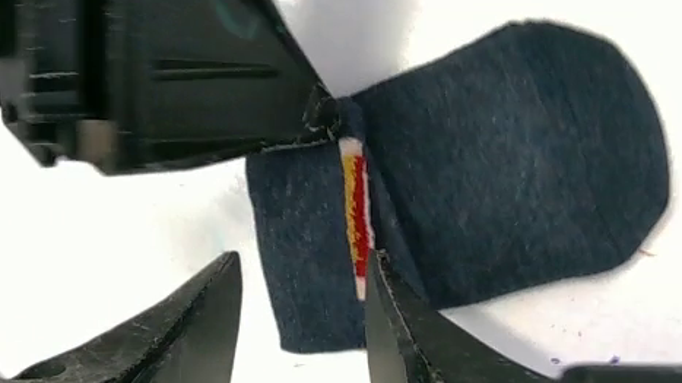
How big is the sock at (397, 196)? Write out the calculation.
Physical size ≈ 13.2 cm
Endpoints: (258, 240), (657, 116)
Apparent size = sqrt((657 - 258)^2 + (240 - 116)^2) = 418 px
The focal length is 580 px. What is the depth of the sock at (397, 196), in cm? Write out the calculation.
Distance = focal length * physical size / apparent size = 580 * 13.2 / 418 = 18.3 cm
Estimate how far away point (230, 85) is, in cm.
15.7
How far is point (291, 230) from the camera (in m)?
0.200
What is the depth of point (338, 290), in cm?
19.5
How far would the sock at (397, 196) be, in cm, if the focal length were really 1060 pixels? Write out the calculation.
Distance = focal length * physical size / apparent size = 1060 * 13.2 / 418 = 33.5 cm
